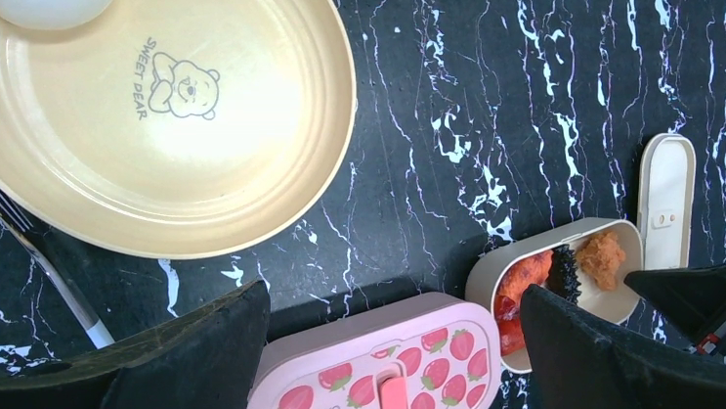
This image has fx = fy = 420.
20 inches forward along the gripper axis — would that still leave it short of the lid at (667, 163)?
A: Yes
B: No
B
Please report the left/right offset of the tan plate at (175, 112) from the gripper.
A: left 5.0 inches
B: right 5.0 inches
A
The tan plate: how far in front of the fingers, along the direction the hand points?
A: 1.1 inches
B: 2.4 inches
C: 0.5 inches
D: 5.1 inches
D
